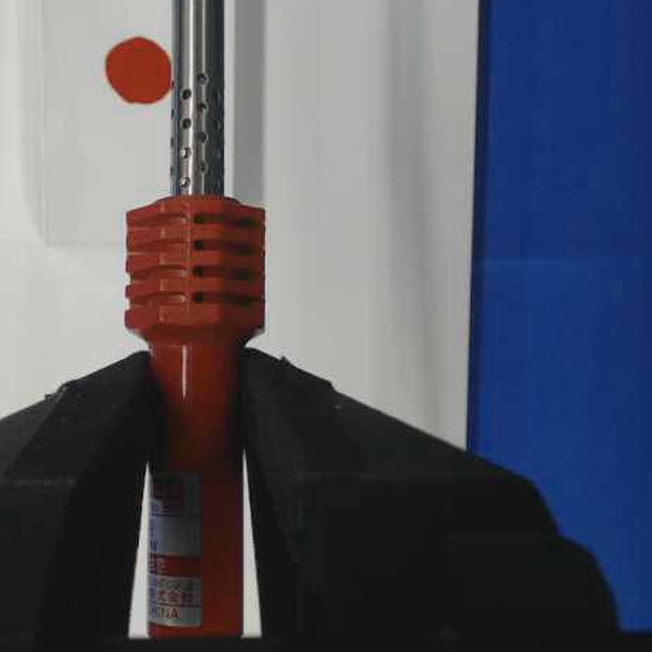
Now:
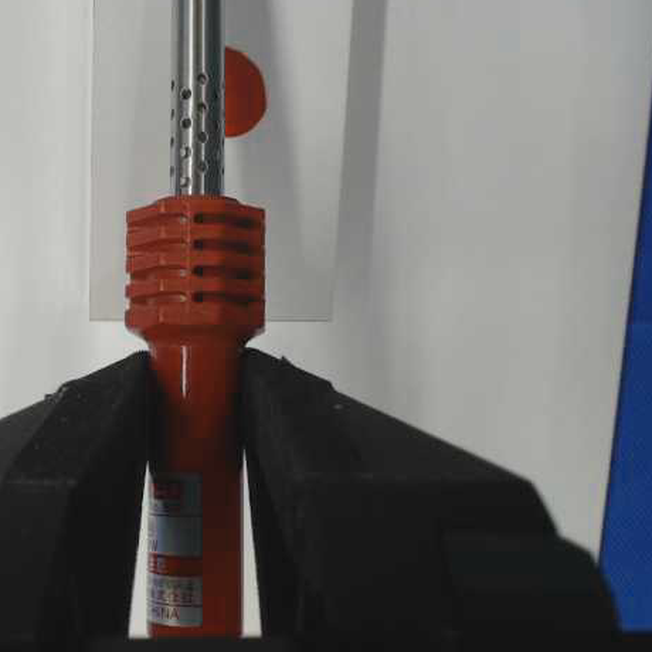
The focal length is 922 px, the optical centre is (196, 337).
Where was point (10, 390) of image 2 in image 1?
[0, 318]
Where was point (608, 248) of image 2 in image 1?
[465, 200]
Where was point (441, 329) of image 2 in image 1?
[337, 265]
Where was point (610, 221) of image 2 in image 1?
[464, 179]
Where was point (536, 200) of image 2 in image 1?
[405, 163]
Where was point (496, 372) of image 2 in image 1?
[383, 299]
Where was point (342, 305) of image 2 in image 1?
hidden
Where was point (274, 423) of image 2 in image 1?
on the gripper
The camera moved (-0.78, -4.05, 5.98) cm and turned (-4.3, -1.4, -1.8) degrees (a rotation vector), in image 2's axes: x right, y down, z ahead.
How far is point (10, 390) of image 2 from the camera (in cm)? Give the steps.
Same point in image 1: (0, 318)
Lens distortion: small
Corrected for the turn = (0, 318) rotated by (4.3, 1.4, 1.8) degrees = (24, 243)
Disparity in y = 243 - 390 = -147 px
Pixels from centre = 243 - 337 = -94 px
Depth = (focal length * move down - pixels from centre * move ahead) / disparity = (922 * (-4.05) - (-94) * 5.98) / (-147) = (-3734.1 - (-562.12)) / (-147) = -3171.98 / (-147) = 21.6 cm
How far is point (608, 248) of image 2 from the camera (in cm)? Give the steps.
Same point in image 1: (465, 200)
Lens distortion: small
Corrected for the turn = (465, 200) rotated by (4.3, 1.4, 1.8) degrees = (499, 136)
Disparity in y = 136 - 248 = -112 px
Pixels from centre = 136 - 337 = -201 px
Depth = (focal length * move down - pixels from centre * move ahead) / disparity = (922 * (-4.05) - (-201) * 5.98) / (-112) = (-3734.1 - (-1201.98)) / (-112) = -2532.12 / (-112) = 22.6 cm
